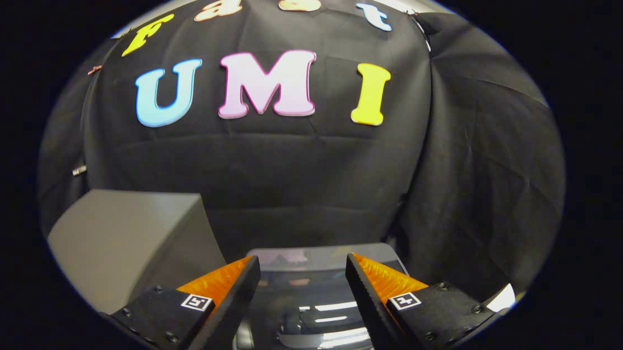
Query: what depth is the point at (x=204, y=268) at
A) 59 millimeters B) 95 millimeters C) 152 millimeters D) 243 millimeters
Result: D)
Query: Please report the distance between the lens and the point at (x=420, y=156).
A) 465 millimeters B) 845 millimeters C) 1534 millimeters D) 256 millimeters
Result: B)
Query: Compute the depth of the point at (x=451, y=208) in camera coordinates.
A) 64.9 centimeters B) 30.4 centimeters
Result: A)
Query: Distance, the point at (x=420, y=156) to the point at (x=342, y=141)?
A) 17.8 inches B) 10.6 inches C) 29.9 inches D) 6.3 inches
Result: A)
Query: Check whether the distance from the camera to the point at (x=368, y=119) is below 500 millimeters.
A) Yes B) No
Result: B)
